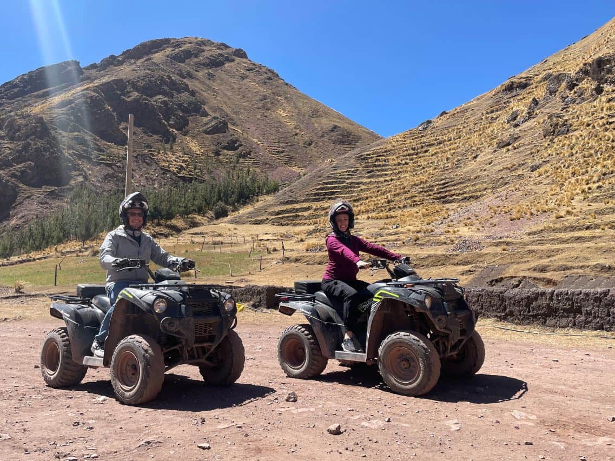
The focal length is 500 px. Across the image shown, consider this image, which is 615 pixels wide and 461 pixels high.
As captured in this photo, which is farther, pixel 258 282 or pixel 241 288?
pixel 258 282

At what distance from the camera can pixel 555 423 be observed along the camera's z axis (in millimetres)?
4910

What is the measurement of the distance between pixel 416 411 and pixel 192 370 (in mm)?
4121

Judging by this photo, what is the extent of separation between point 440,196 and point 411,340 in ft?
178

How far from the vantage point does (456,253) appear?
27.1 m

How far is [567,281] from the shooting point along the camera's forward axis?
14879 mm

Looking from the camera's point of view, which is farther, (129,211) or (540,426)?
(129,211)

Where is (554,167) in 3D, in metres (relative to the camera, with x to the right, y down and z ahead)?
(22.35, -5.74, 46.12)

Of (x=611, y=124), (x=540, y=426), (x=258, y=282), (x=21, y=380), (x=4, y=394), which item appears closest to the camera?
(x=540, y=426)

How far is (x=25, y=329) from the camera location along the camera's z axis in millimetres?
14674

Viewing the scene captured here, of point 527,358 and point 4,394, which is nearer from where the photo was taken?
point 4,394

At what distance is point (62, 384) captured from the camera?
659cm

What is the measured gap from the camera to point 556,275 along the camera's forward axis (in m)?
16.9

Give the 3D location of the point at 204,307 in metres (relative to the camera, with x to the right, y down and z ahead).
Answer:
(-1.24, 0.92, 5.97)

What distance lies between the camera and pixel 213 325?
5969 millimetres

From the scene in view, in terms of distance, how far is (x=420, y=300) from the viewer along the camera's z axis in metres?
5.93

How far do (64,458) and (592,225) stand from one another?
27.9 meters

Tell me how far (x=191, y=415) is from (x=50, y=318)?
13.9 m

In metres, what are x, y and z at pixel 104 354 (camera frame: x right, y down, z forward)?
(-2.48, 1.51, 6.06)

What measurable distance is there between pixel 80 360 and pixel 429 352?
4.37m

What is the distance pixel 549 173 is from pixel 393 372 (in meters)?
44.9

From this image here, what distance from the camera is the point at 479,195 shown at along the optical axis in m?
52.5

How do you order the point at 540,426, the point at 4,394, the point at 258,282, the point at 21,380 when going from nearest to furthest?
the point at 540,426 → the point at 4,394 → the point at 21,380 → the point at 258,282
